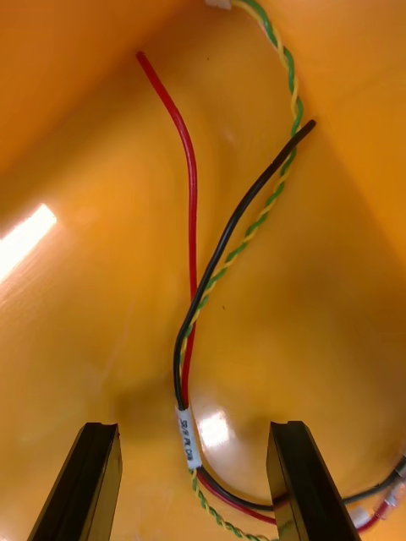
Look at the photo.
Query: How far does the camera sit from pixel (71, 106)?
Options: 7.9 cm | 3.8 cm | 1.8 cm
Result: 7.9 cm
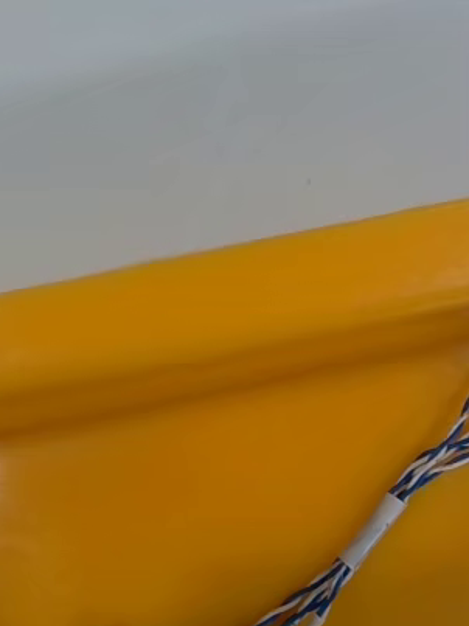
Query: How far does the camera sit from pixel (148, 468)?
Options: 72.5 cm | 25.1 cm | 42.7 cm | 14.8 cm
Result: 14.8 cm
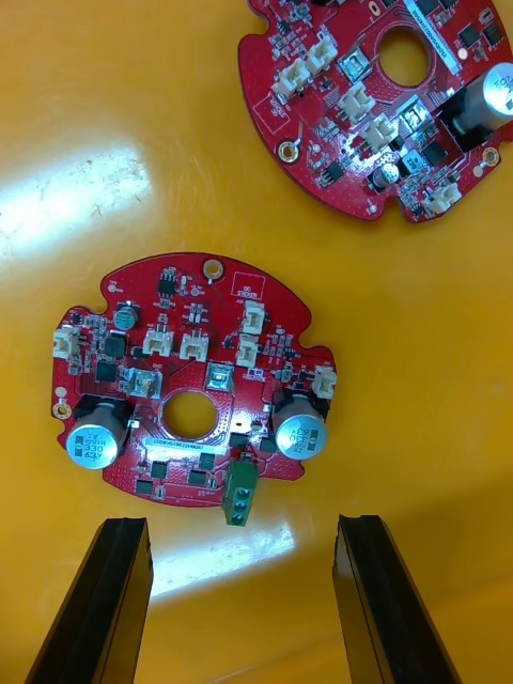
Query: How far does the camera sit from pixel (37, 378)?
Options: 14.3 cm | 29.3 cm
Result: 14.3 cm
